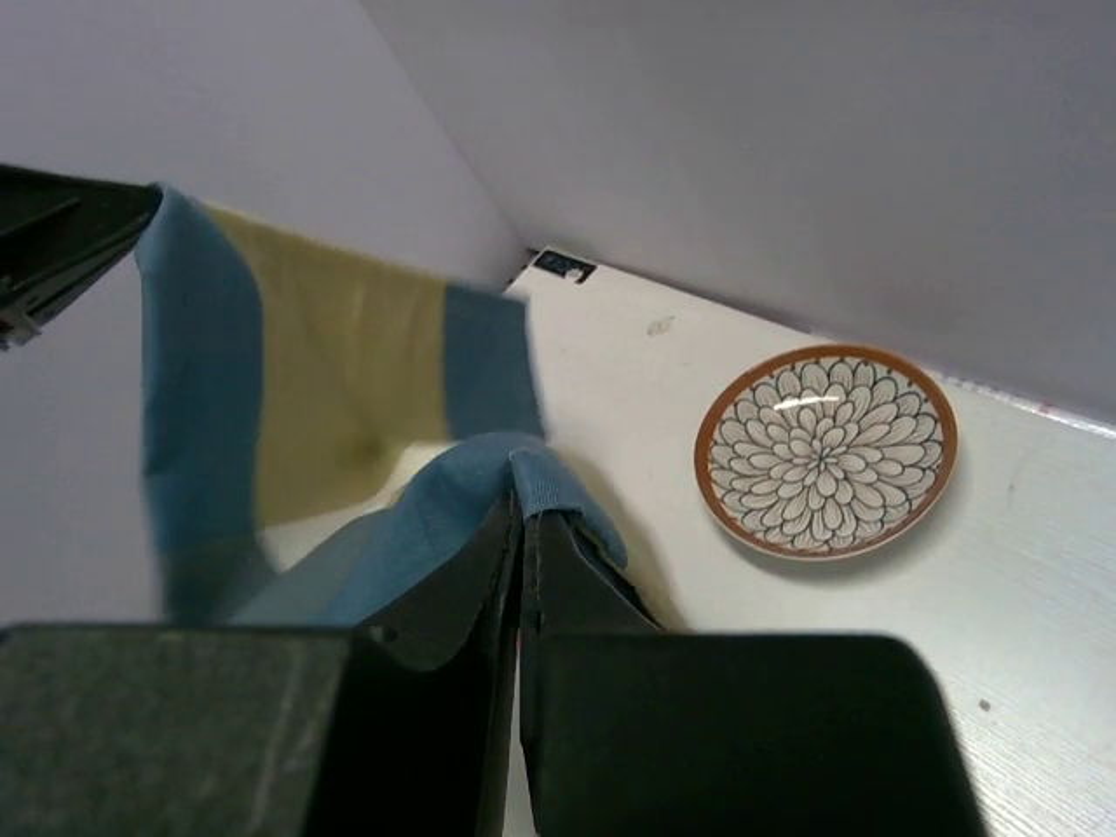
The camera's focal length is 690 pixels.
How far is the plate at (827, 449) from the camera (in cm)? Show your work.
Real size ≈ 20.5 cm
Edges: (694, 452), (956, 452)
Size in the image = 956 - 694 = 262 px
Depth = focal length · real size / size in the image = 690 · 20.5 / 262 = 54.0 cm
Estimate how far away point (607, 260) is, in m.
0.870
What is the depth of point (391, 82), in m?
0.813
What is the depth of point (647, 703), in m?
0.032
